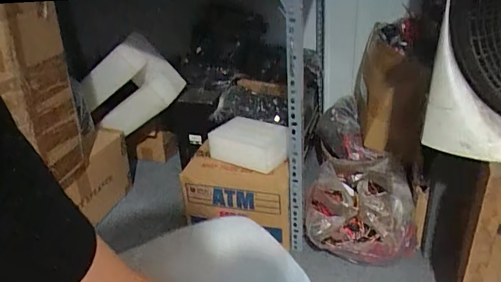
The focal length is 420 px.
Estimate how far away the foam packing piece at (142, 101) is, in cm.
141.0
